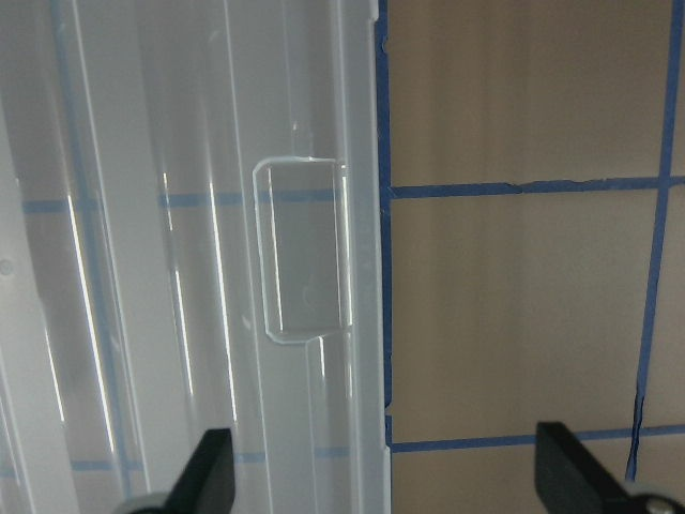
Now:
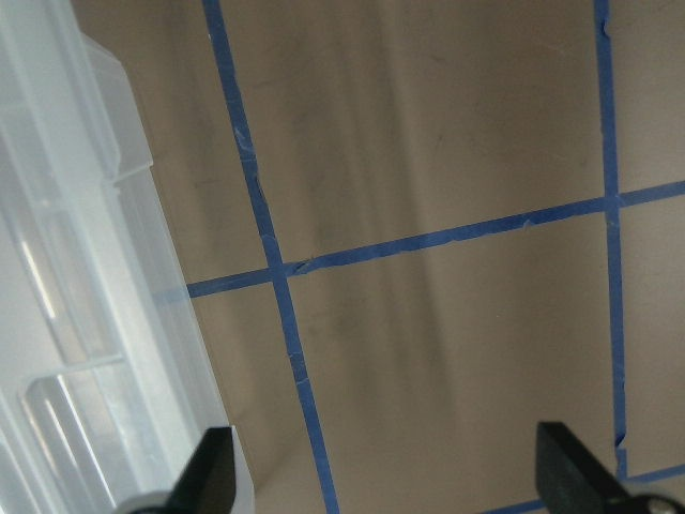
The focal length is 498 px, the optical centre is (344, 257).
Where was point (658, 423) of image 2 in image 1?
[422, 398]
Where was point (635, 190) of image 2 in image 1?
[405, 185]
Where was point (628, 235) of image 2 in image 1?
[398, 223]
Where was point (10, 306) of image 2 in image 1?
out of view
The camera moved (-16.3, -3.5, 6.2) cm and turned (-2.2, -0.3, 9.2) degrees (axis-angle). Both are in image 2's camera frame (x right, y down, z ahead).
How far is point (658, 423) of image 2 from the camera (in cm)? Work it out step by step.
Match in image 1: (422, 398)
Lens distortion: small
Without the rotation = (422, 398) rotated by (2.2, 0.3, -9.2) degrees = (444, 363)
Disparity in x = 444 - 658 = -214 px
Pixels from centre = 444 - 344 = 100 px
Depth = (focal length * move right - pixels from centre * move ahead) / disparity = (498 * (-16.3) - 100 * 6.2) / (-214) = (-8117.4 - 620) / (-214) = -8737.4 / (-214) = 40.8 cm
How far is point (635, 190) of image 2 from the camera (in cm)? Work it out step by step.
Match in image 1: (405, 185)
Lens distortion: small
Without the rotation = (405, 185) rotated by (2.2, 0.3, -9.2) degrees = (394, 156)
Disparity in x = 394 - 635 = -241 px
Pixels from centre = 394 - 344 = 50 px
Depth = (focal length * move right - pixels from centre * move ahead) / disparity = (498 * (-16.3) - 50 * 6.2) / (-241) = (-8117.4 - 310) / (-241) = -8427.4 / (-241) = 35.0 cm
